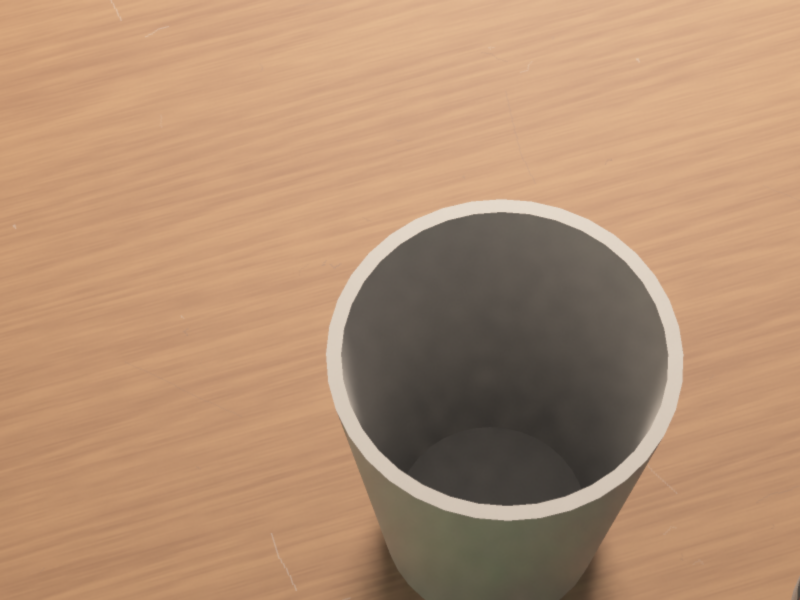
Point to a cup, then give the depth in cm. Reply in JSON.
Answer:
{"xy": [501, 393], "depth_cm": 53.6}

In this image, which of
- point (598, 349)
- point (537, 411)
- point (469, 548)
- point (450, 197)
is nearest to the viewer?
point (469, 548)

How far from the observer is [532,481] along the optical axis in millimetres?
542

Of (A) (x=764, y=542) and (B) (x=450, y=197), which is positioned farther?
(B) (x=450, y=197)

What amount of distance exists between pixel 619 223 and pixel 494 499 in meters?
0.083

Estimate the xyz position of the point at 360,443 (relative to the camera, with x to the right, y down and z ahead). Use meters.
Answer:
(-0.008, 0.028, 0.455)

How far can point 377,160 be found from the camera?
0.588 m

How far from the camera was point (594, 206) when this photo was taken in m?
0.581

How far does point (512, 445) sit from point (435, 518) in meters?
0.092

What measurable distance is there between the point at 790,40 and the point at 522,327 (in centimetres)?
13.9

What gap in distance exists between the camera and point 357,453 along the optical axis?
46.1cm

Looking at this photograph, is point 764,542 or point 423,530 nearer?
point 423,530

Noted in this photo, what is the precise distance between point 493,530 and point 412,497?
0.018 meters

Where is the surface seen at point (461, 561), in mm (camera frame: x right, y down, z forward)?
(13, 55, 483)

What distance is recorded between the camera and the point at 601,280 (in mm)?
485

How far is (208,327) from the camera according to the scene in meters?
0.566

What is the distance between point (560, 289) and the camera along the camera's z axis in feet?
1.628

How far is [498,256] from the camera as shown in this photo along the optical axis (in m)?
0.492
